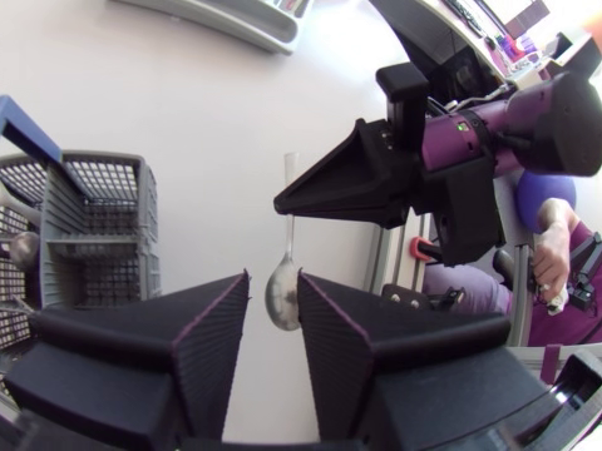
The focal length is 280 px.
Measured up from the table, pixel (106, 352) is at 257 mm.
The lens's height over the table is 306 mm.
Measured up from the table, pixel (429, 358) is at 276 mm.
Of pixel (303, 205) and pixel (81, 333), pixel (303, 205) is lower.
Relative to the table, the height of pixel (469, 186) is 224 mm.
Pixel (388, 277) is 38 mm above the table.
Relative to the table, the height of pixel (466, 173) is 224 mm.
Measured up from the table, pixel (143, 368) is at 258 mm.
